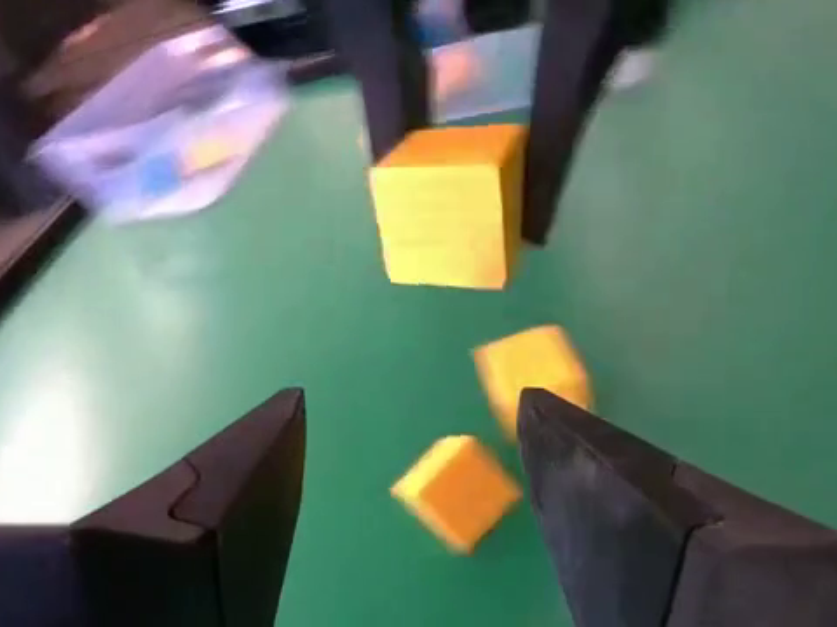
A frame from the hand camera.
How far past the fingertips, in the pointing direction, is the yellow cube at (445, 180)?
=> 1.6 in
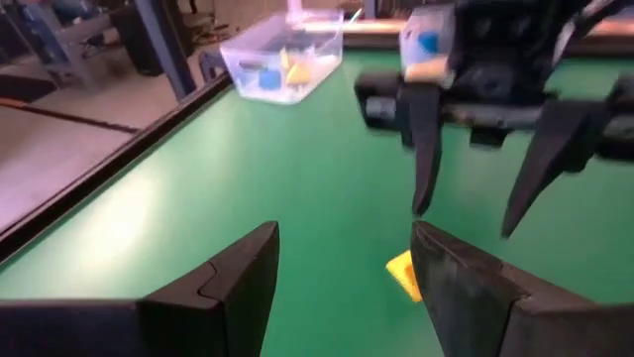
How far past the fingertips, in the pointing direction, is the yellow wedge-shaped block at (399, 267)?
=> 4.8 in
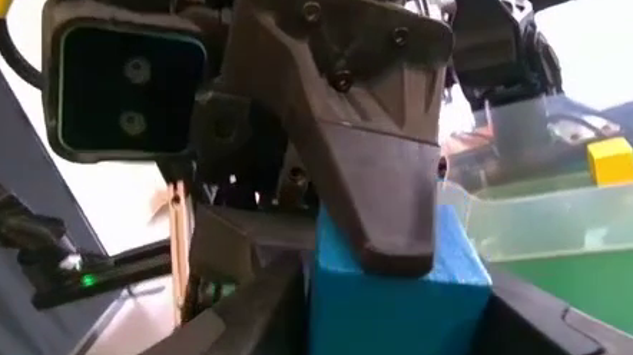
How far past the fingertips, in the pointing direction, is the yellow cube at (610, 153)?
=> 11.1 in
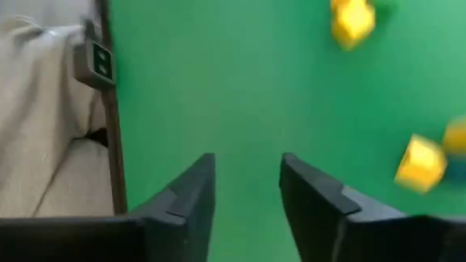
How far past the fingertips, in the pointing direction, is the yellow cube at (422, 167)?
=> 4.7 in
